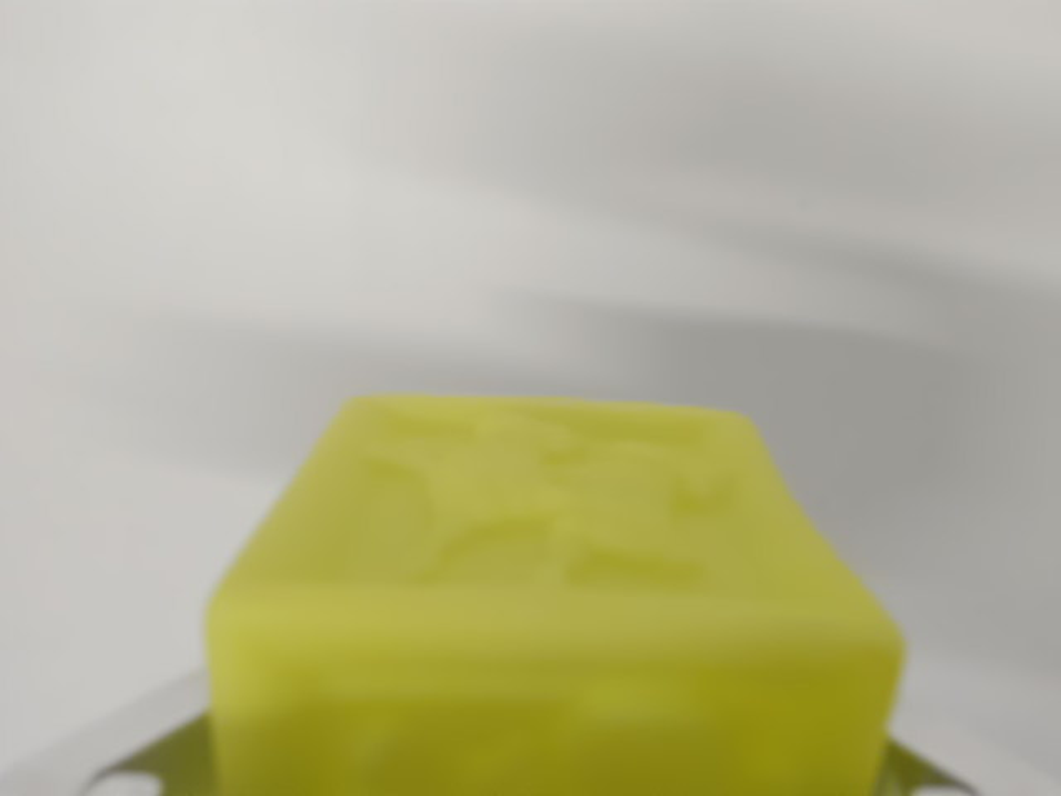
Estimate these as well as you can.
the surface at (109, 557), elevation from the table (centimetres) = 0.0
